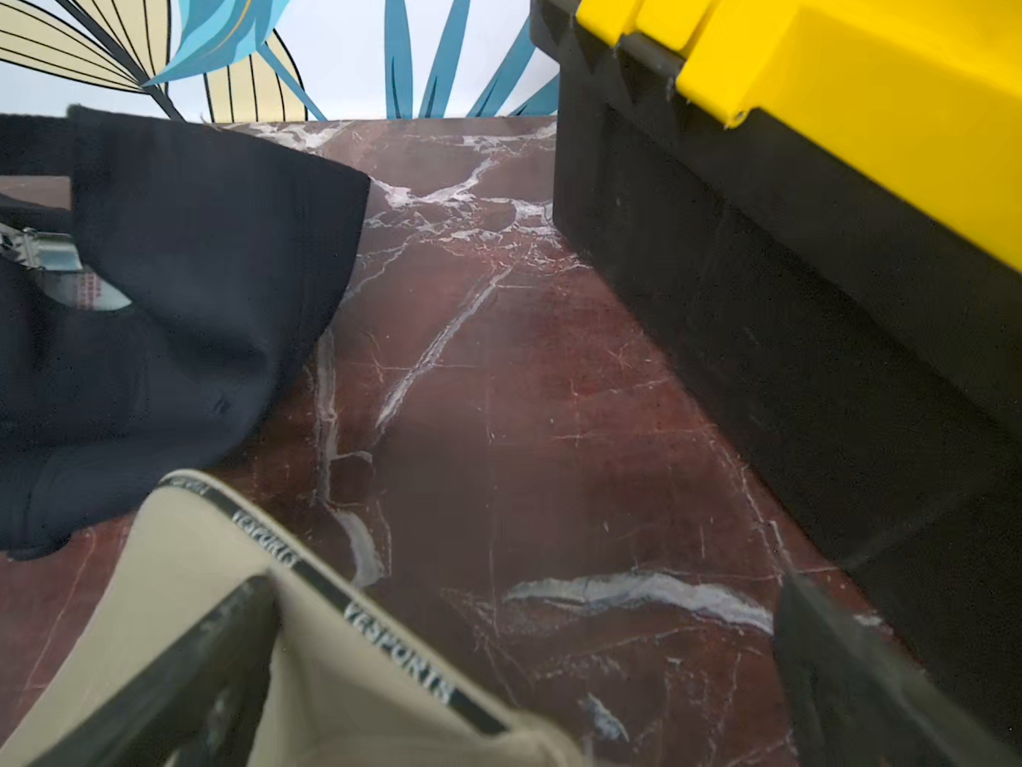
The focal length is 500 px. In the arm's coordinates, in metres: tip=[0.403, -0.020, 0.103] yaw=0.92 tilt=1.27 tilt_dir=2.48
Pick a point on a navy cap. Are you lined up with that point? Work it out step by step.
Navy cap: at (51, 321)
Spot straight below the gripper: (514, 705)
Gap right in the image ≈ -0.195 m
Gap up in the image ≈ 0.111 m
Image right, in the arm's axes = (cos(yaw), sin(yaw)) = (cos(0.92), sin(0.92)) = (0.606, 0.796)
Image up, in the arm's axes = (-sin(yaw), cos(yaw)) = (-0.796, 0.606)
Move = gap right × image right + gap up × image up = -0.195 × (0.606, 0.796) + 0.111 × (-0.796, 0.606) = (-0.207, -0.088) m
Target = tip + move = (0.403, -0.020) + (-0.207, -0.088) = (0.196, -0.108) m
Distance to move = √((-0.207)² + (-0.088)²) = 0.225 m
Lined up (within 0.02 m)? 0.225 ≥ 0.02, so no
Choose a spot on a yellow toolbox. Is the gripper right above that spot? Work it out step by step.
Yellow toolbox: at (940, 142)
Spot straight below the gripper: (514, 705)
Gap right in the image ≈ 0.080 m
Gap up in the image ≈ 0.062 m
Image right, in the arm's axes = (cos(yaw), sin(yaw)) = (cos(0.92), sin(0.92)) = (0.606, 0.796)
Image up, in the arm's axes = (-sin(yaw), cos(yaw)) = (-0.796, 0.606)
Move = gap right × image right + gap up × image up = 0.080 × (0.606, 0.796) + 0.062 × (-0.796, 0.606) = (-0.001, 0.101) m
Target = tip + move = (0.403, -0.020) + (-0.001, 0.101) = (0.402, 0.081) m
Distance to move = √((-0.001)² + 0.101²) = 0.101 m
Lined up (within 0.02 m)? 0.101 ≥ 0.02, so no
